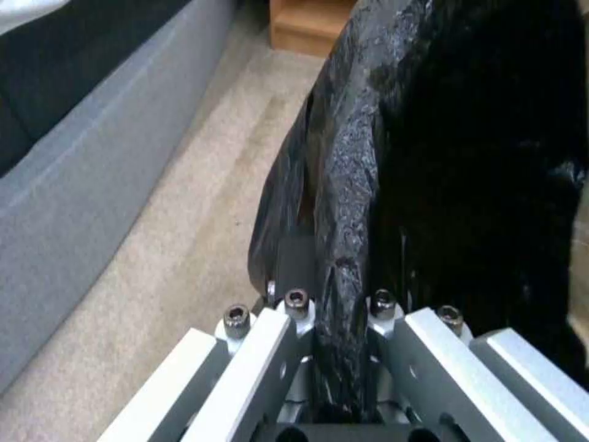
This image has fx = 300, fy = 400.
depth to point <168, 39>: 617 millimetres
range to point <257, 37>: 1009 millimetres
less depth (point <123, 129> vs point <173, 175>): Point <123, 129>
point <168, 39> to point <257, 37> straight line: 454 millimetres
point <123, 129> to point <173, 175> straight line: 151 millimetres
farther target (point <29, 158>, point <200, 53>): Point <200, 53>
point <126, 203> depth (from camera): 564 millimetres
